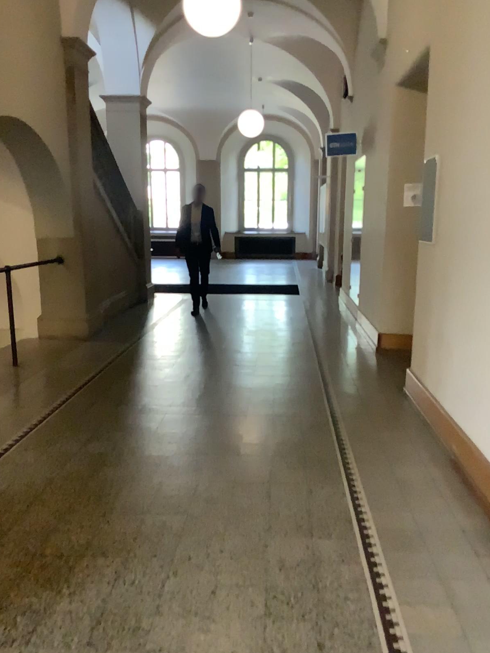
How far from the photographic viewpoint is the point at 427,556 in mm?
2780

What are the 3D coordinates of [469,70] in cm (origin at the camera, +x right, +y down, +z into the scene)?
(129, -147, 376)

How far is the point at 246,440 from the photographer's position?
14.0 feet

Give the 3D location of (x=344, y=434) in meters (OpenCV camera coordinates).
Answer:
(0.67, 0.73, 4.39)

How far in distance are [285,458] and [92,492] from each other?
3.84 feet

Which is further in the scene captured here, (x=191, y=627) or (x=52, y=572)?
(x=52, y=572)

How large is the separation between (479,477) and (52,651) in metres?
2.18

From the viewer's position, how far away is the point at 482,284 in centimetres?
345

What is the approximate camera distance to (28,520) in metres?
3.12

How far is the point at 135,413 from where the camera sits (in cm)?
480

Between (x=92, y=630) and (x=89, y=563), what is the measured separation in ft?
1.53

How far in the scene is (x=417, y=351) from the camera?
4.94m

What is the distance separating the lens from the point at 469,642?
87.1 inches

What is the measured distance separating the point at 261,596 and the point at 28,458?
6.57ft

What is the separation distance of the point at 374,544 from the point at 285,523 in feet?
1.45

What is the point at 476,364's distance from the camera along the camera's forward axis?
353 cm

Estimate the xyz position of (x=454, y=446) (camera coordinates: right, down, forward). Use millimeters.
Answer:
(1241, 713, 3817)

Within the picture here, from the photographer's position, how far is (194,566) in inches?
106

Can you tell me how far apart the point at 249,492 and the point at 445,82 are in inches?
119
